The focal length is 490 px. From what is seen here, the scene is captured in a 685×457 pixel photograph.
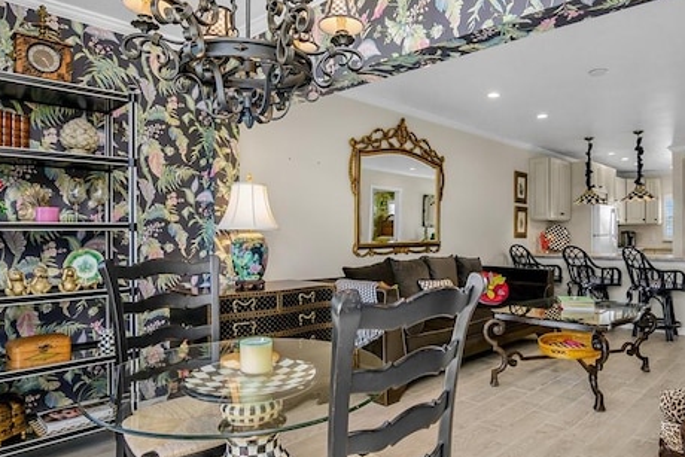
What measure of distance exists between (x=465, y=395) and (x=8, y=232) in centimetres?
315

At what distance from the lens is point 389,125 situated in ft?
16.8

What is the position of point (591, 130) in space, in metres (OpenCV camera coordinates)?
(3.15, -1.24, 5.96)

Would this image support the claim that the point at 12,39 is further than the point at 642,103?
No

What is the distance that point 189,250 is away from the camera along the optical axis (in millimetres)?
3641

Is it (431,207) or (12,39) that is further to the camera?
(431,207)

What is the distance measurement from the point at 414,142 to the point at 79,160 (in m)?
3.39

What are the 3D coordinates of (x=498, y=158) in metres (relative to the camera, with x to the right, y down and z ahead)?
(2.14, -0.96, 6.59)

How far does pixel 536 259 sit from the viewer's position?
6.79 meters

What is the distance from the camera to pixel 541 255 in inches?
268

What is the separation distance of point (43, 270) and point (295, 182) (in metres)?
2.00

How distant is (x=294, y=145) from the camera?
4.27m

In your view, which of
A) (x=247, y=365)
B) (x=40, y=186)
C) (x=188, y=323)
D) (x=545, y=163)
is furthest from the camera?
(x=545, y=163)

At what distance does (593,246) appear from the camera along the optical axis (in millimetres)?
7625

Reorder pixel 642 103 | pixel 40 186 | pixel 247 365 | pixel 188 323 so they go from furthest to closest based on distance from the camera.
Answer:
pixel 642 103 → pixel 40 186 → pixel 188 323 → pixel 247 365

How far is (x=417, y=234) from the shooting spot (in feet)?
17.5

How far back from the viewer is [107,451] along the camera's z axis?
290 cm

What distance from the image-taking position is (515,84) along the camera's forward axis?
431cm

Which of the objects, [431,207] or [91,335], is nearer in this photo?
[91,335]

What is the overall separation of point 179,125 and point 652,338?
5.40 meters

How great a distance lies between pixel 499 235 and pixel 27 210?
17.6 ft

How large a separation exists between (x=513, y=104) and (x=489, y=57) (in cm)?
145

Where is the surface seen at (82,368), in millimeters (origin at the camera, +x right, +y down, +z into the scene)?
(-1568, 855, 3116)
